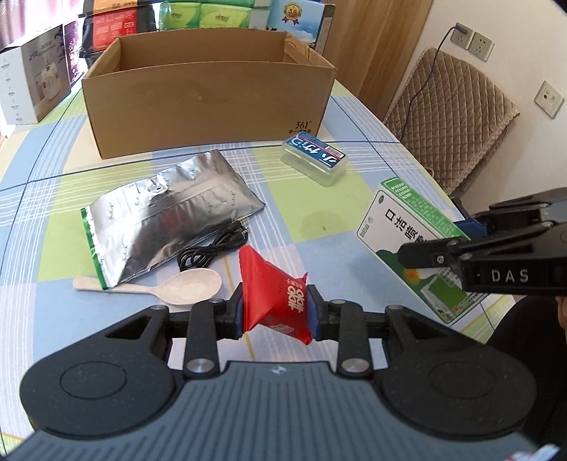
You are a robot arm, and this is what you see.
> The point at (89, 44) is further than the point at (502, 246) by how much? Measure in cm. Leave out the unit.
24.0
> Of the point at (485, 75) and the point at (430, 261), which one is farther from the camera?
point at (485, 75)
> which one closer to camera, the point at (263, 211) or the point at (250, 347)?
point at (250, 347)
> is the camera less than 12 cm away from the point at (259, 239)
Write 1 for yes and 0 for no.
0
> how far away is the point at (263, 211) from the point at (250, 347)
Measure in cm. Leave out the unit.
15.5
